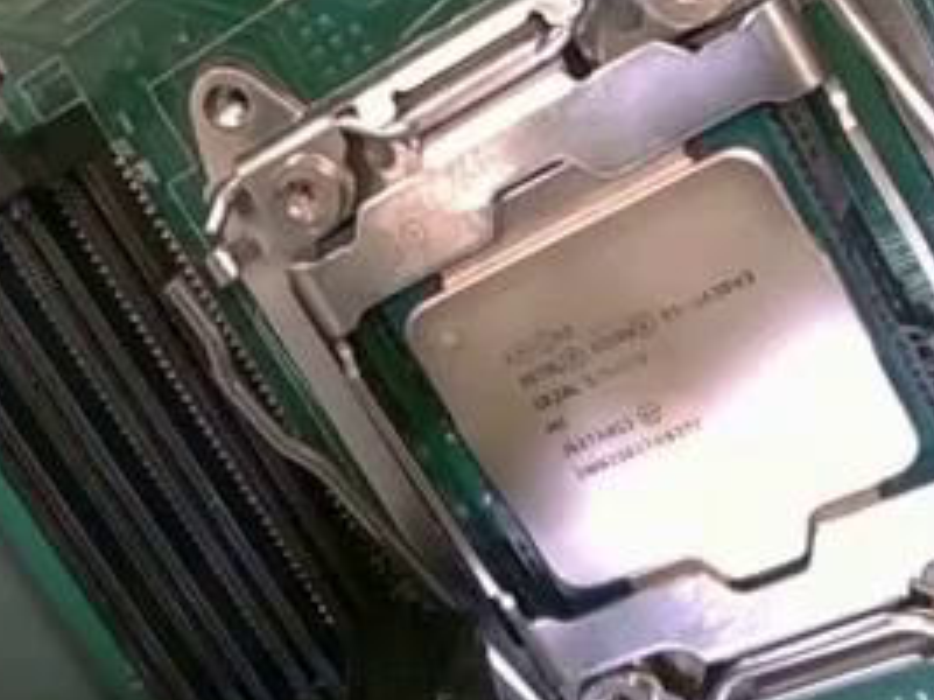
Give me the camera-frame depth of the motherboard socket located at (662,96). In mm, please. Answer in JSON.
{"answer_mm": 134}
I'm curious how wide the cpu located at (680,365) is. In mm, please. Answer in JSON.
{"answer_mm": 43}
